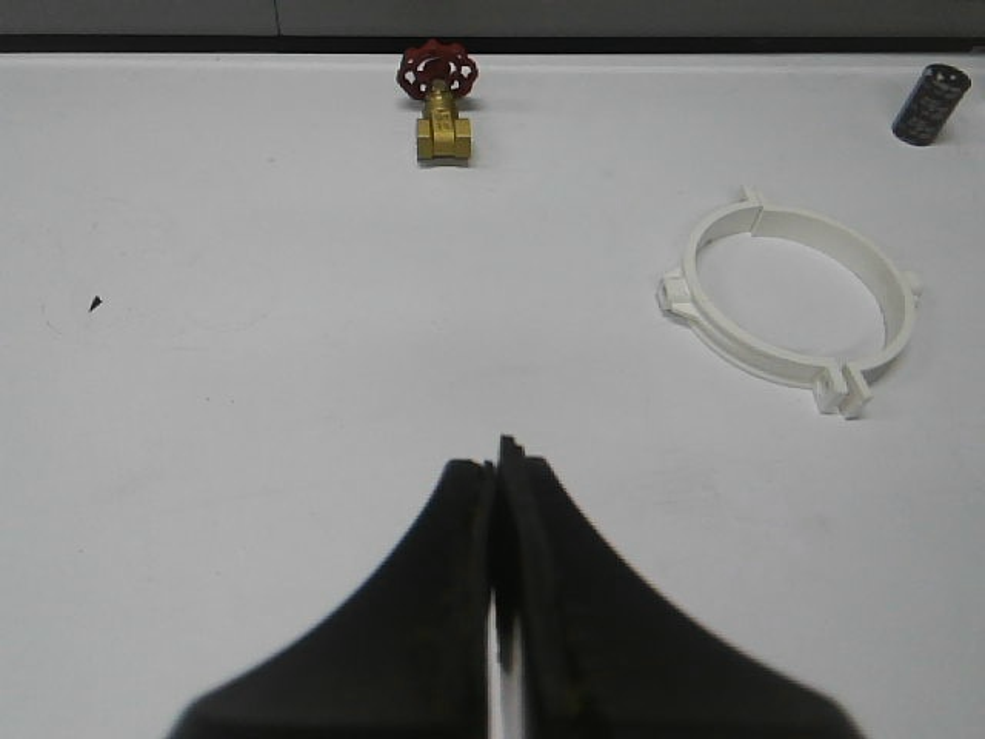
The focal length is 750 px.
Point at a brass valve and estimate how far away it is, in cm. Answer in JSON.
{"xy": [439, 73], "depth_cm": 49.3}
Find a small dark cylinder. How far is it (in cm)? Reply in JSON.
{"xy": [939, 91], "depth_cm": 49.1}
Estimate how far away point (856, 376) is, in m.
0.38
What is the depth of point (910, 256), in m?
0.45
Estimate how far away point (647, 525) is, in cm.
34.1
